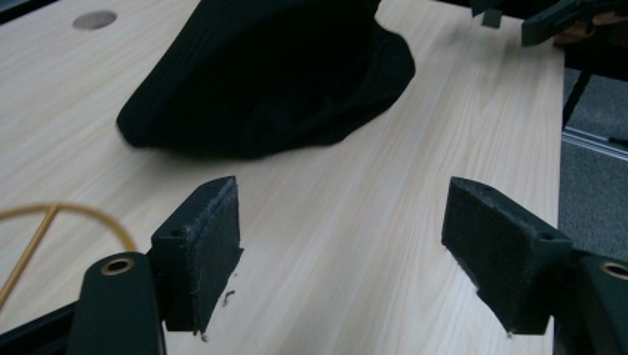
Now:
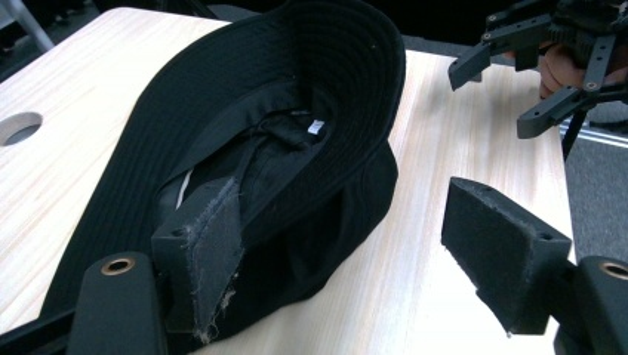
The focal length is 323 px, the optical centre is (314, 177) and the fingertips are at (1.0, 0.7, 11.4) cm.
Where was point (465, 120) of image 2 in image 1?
[480, 53]
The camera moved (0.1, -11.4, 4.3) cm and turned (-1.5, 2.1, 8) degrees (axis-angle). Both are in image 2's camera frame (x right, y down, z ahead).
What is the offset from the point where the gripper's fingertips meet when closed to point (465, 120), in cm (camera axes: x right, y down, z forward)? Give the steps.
In image 1: (480, 53)
Lens distortion: small
Without the rotation = (480, 53) rotated by (1.5, -2.1, -8) degrees = (448, 24)
Shift in y = 24 - 120 = -96 px
Pixels from centre = 24 - 177 = -153 px
Depth = (focal length * move down - pixels from centre * move ahead) / shift = (323 * (-11.4) - (-153) * 4.3) / (-96) = (-3682.2 - (-657.9)) / (-96) = -3024.3 / (-96) = 31.5 cm
Right of the camera ≈ 14.9 cm
Down from the camera ≈ -5.6 cm
From the fingertips = (right, down, depth) - fingertips = (14.9, -5.6, 31.5) - (1.0, 0.7, 11.4) = (13.9, -6.3, 20.1) cm
Between the fingers? no
